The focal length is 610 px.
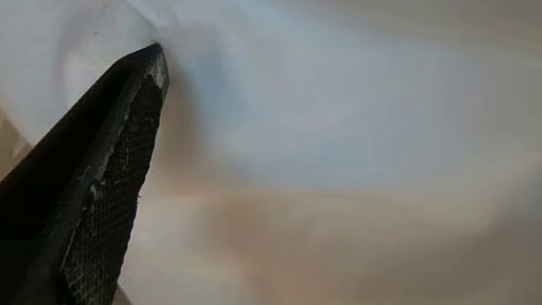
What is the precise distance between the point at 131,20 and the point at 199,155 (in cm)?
3.5

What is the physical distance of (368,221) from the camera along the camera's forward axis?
0.453ft

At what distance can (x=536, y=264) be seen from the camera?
138 mm

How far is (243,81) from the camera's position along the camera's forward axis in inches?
5.32

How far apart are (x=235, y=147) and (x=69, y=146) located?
0.048 metres

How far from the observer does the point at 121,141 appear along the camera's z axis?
0.107 metres

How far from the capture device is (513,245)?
137 millimetres

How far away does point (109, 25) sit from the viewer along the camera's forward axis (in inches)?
5.39

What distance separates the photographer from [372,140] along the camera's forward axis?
132 millimetres

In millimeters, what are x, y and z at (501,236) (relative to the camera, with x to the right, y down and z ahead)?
(52, 19, 136)

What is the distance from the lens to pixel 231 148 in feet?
0.472

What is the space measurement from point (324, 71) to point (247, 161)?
0.029 metres

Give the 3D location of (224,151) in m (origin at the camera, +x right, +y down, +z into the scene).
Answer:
(-0.010, 0.000, 0.145)

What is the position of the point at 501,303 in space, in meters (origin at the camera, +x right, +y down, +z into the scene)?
(0.055, 0.036, 0.144)

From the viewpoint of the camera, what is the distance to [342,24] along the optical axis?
5.00 inches
